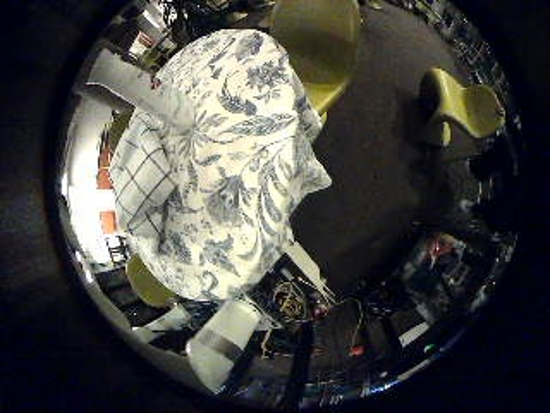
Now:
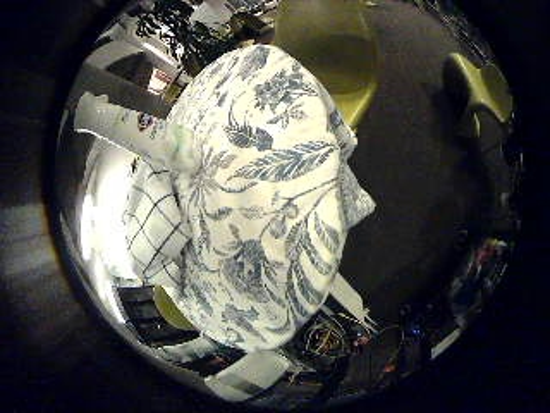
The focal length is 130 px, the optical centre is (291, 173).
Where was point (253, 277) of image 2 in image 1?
[232, 205]
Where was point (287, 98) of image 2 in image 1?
[271, 83]
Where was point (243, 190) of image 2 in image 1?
[230, 141]
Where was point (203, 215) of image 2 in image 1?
[193, 163]
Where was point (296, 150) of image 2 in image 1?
[271, 117]
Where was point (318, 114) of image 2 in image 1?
[289, 97]
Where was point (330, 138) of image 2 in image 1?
[294, 113]
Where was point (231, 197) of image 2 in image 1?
[220, 146]
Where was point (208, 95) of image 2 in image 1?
[202, 67]
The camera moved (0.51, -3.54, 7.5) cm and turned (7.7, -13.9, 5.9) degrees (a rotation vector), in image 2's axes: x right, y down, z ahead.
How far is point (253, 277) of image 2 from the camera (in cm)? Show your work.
Match in image 1: (232, 205)
Lens distortion: too large to triangulate
Estimated depth ≈ 11.7 cm
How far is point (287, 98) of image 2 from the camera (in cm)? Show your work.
Match in image 1: (271, 83)
Lens distortion: too large to triangulate
Estimated depth ≈ 14.2 cm
